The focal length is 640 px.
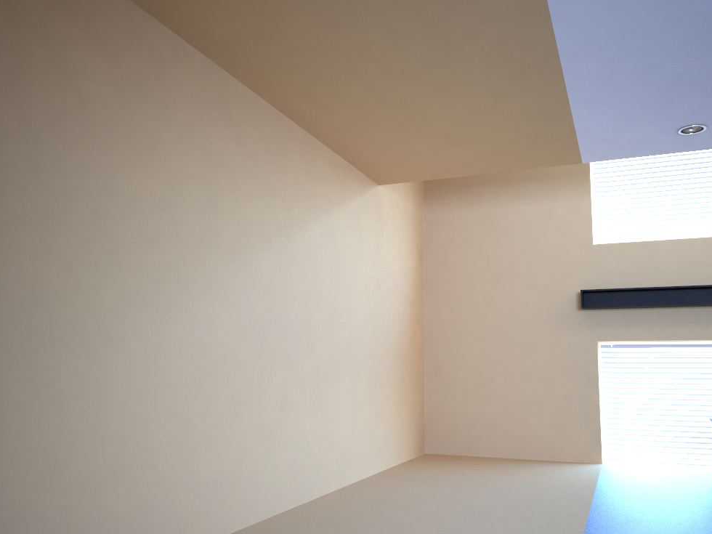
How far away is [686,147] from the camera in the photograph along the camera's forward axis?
18.9 feet

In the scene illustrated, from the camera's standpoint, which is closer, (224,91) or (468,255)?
(224,91)

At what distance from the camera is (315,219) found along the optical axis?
5.51 meters

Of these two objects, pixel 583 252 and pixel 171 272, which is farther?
pixel 583 252

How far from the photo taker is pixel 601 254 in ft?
24.9

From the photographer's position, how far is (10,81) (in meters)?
2.80

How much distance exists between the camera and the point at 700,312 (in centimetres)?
710

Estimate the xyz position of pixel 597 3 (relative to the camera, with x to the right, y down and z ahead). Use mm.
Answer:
(1310, -1425, 3527)

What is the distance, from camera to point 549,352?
766cm

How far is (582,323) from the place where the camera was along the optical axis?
7571mm

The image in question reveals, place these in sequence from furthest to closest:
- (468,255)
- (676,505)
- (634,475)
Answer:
(468,255)
(634,475)
(676,505)

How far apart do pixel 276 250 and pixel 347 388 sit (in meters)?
1.73

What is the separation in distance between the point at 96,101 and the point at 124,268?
85 cm

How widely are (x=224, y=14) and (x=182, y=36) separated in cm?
39

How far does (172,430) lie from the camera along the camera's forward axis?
3.64 metres

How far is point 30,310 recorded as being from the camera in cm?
282

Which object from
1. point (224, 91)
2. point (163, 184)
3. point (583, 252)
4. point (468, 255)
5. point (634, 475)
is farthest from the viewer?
point (468, 255)

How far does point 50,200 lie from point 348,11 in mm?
1879

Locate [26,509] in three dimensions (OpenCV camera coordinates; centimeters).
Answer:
(-141, 104, 273)

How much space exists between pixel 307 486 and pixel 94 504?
2288 mm

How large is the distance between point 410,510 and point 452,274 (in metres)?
3.96

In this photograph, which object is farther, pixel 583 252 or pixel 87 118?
pixel 583 252

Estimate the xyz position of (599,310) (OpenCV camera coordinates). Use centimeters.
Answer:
(285, 51, 752)
